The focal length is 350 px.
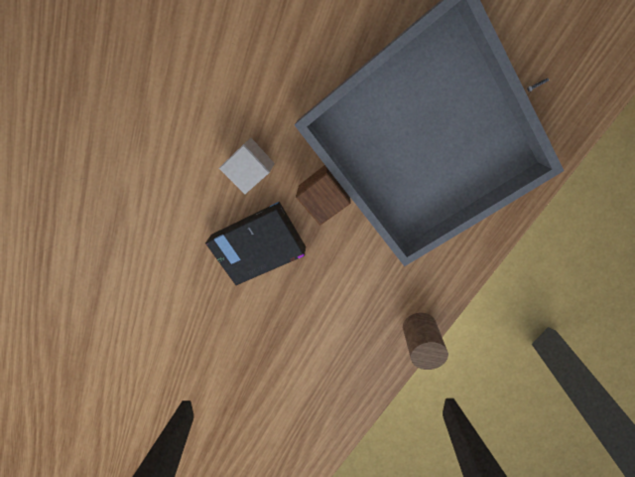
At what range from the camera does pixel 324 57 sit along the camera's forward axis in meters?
0.299

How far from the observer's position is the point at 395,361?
0.452 metres

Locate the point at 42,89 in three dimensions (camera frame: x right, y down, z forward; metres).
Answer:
(-0.251, -0.135, 0.319)

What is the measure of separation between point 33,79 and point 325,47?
0.265 m

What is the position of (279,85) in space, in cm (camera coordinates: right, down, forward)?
(-3.4, -13.5, 31.1)

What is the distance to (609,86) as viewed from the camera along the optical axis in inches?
11.86

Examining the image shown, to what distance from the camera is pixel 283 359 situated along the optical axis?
457 mm

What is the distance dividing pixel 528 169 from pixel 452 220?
81 mm

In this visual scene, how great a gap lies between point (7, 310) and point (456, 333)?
1.571 m

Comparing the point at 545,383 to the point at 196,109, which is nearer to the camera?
the point at 196,109

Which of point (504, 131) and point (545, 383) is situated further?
point (545, 383)

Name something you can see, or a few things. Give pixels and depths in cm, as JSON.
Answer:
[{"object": "box", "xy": [257, 244], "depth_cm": 35.7}, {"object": "bolt", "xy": [537, 84], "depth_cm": 29.9}, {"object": "cylinder", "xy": [425, 341], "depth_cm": 37.4}, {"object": "tray", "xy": [433, 131], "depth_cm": 32.0}, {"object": "cube", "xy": [322, 195], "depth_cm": 31.7}]

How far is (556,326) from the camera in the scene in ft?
5.078

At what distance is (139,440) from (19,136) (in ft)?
1.514

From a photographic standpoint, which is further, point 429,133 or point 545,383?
point 545,383

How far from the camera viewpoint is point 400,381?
0.467 meters

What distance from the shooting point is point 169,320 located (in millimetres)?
435

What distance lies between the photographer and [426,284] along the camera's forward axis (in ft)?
1.305
